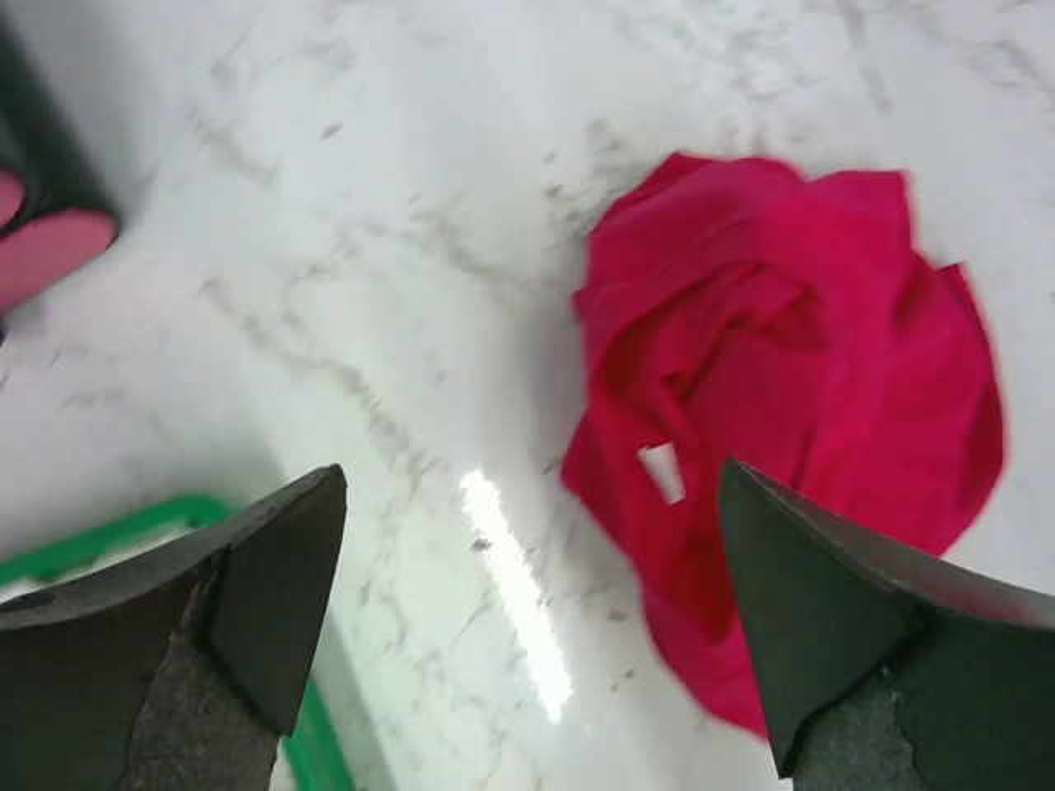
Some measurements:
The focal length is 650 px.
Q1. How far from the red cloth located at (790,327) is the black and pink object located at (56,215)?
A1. The vector from the black and pink object located at (56,215) to the red cloth located at (790,327) has a length of 351 mm.

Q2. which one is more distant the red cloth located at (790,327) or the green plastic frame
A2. Measured from the camera, the farther of the red cloth located at (790,327) and the green plastic frame is the green plastic frame.

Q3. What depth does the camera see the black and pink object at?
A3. The camera's distance to the black and pink object comes out to 315 mm.

